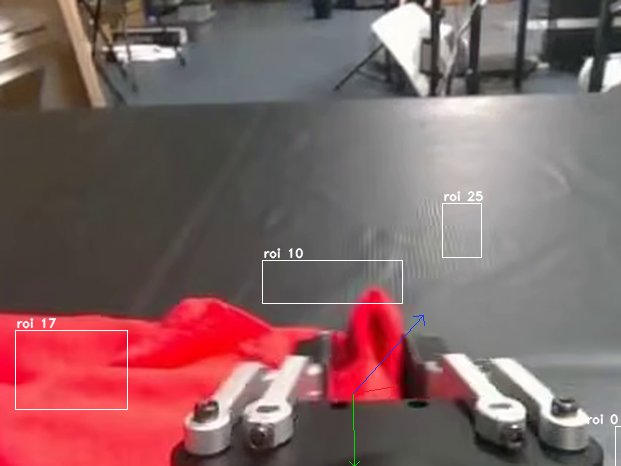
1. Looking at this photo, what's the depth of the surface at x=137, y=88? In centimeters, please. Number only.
366.7
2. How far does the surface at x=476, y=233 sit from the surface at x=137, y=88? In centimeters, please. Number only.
371.5
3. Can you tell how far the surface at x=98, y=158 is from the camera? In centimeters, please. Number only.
44.6
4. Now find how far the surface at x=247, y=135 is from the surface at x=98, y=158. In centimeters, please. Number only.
12.2
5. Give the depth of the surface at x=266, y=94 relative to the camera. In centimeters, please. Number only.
335.5
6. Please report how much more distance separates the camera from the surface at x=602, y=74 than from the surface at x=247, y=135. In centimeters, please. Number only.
154.2
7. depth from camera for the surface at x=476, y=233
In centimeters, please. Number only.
30.3
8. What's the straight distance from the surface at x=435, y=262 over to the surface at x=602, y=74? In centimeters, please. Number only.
211.3
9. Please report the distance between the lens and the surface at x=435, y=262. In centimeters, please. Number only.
28.4
